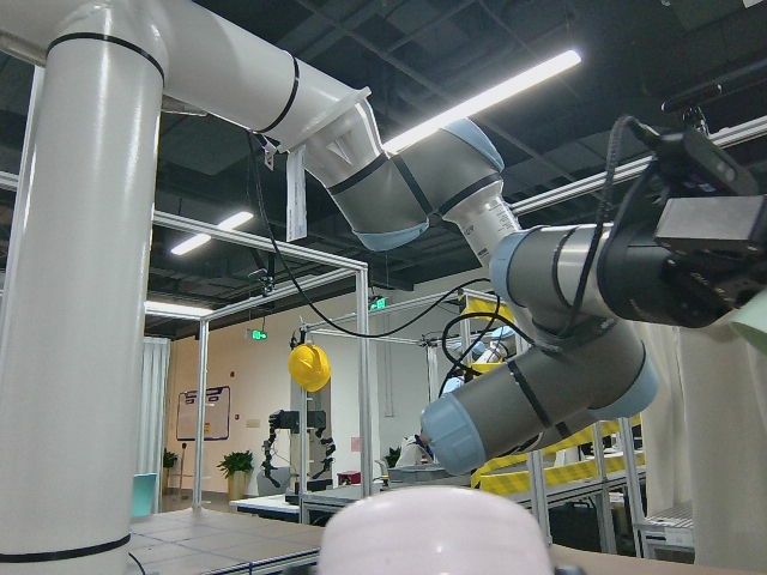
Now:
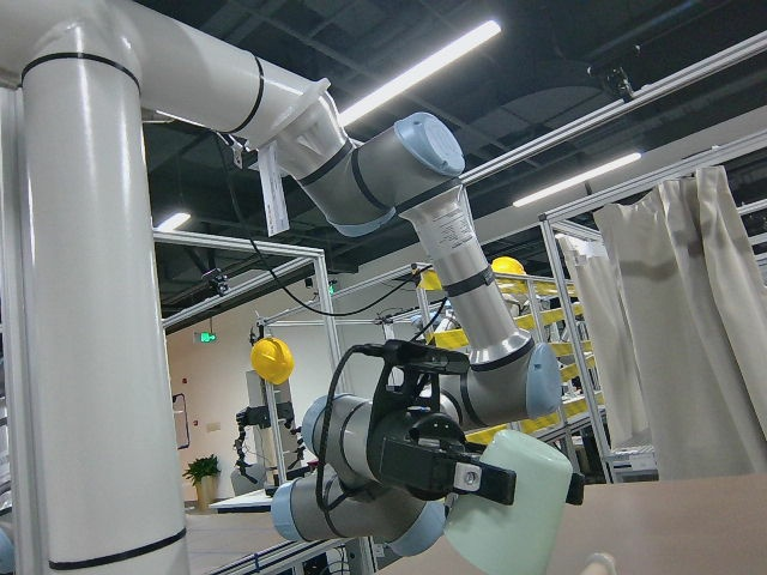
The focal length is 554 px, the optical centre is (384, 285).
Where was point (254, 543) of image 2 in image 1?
[255, 551]
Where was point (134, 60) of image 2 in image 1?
[162, 48]
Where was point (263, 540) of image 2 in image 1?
[264, 550]
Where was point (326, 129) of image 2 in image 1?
[360, 139]
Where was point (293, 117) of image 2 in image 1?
[325, 123]
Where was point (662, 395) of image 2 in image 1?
[709, 467]
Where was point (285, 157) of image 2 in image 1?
[315, 163]
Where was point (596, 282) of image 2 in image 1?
[653, 334]
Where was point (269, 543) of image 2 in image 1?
[268, 553]
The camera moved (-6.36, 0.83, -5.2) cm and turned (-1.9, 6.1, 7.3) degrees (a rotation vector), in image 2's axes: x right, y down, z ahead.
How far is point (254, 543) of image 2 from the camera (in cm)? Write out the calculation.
Same point in image 1: (255, 551)
Lens distortion: small
With the camera's turn undone = (255, 551) rotated by (1.9, -6.1, -7.3) degrees = (228, 554)
Disparity in x = 228 - 254 = -26 px
Pixels from centre = 228 - 384 = -156 px
Depth = (focal length × move right - pixels from centre × move ahead) / disparity = (554 × (-6.36) - (-156) × (-5.2)) / (-26) = (-3523.44 - 811.2) / (-26) = -4334.64 / (-26) = 166.7 cm
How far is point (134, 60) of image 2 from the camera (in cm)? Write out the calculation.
Same point in image 1: (162, 48)
Lens distortion: small
With the camera's turn undone = (162, 48) rotated by (1.9, -6.1, -7.3) degrees = (54, 49)
Disparity in x = 54 - 134 = -80 px
Pixels from centre = 54 - 384 = -330 px
Depth = (focal length × move right - pixels from centre × move ahead) / disparity = (554 × (-6.36) - (-330) × (-5.2)) / (-80) = (-3523.44 - 1716) / (-80) = -5239.44 / (-80) = 65.5 cm
